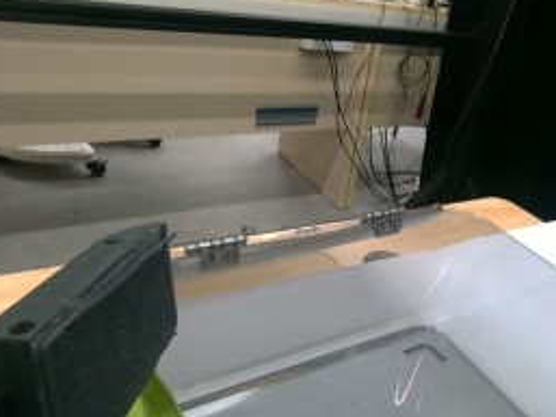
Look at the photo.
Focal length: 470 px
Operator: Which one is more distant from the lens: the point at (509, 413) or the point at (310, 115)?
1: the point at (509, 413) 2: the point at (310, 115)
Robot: 2
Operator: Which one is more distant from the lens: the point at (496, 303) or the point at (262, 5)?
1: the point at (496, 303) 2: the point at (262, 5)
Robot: 2
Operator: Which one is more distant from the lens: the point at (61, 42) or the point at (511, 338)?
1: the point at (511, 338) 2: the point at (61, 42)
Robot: 2
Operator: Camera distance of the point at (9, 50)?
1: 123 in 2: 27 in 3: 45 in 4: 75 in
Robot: 3
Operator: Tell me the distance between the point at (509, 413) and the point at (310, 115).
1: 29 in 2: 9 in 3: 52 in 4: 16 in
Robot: 3
